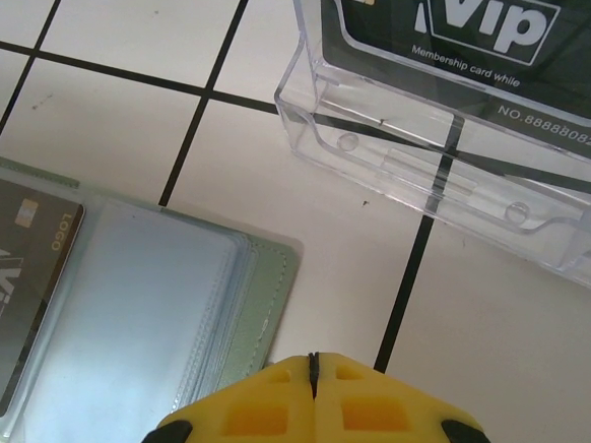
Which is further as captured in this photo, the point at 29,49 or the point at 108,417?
the point at 29,49

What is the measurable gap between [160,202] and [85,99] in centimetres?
6.6

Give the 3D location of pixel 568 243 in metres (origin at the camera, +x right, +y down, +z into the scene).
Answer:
(0.084, 0.007, 0.121)

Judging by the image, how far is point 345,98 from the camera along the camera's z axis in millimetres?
151

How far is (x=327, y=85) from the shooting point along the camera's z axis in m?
0.154

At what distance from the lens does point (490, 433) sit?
0.116m

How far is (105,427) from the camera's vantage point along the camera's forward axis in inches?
5.51

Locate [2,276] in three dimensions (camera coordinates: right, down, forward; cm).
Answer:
(-11.9, 2.2, 16.4)

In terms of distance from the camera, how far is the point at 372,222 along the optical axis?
0.139 m

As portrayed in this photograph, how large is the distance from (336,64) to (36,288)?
0.463ft

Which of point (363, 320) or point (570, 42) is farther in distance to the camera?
point (363, 320)

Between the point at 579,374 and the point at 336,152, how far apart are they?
10.3cm

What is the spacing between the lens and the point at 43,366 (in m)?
0.150

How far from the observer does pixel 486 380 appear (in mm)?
120

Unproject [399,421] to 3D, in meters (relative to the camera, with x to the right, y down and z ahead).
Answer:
(0.018, 0.034, 0.067)

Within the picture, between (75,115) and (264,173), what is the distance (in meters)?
0.097

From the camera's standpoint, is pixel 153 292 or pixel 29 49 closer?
pixel 153 292

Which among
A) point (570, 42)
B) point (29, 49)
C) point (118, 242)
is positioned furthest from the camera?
point (29, 49)

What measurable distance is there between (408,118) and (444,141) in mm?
15

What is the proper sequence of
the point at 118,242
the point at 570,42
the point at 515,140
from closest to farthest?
the point at 570,42
the point at 515,140
the point at 118,242

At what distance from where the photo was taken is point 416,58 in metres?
0.108

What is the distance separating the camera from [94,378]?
0.144 m
